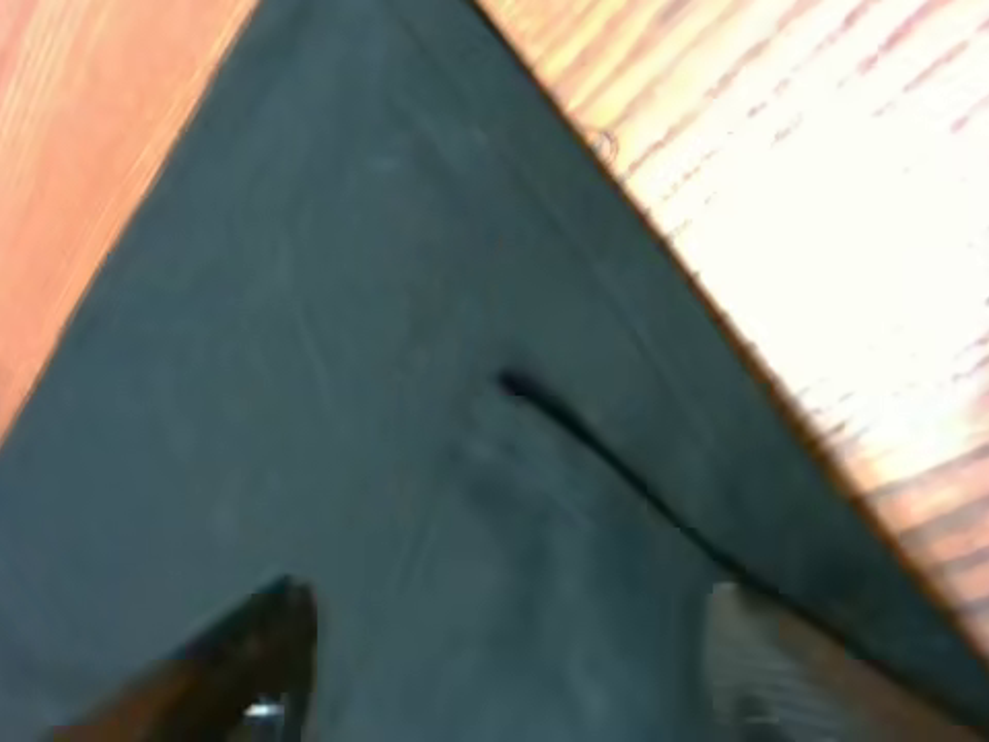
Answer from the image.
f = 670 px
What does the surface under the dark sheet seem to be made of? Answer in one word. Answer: Wood
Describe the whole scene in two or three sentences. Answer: A dark, bluish-grey sheet that looks like cloth lies on a surface with visible wood grain, with one of its corners pointing toward the top of the view. A thin black line, perhaps a fold or a cord, runs across it toward the bottom right. Blurry gripper fingers show at the bottom edge, and bright light glares off the surface at the right.
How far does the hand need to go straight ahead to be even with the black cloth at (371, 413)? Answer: ~116 millimetres
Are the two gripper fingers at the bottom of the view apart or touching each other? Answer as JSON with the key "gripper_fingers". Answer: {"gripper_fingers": "apart"}
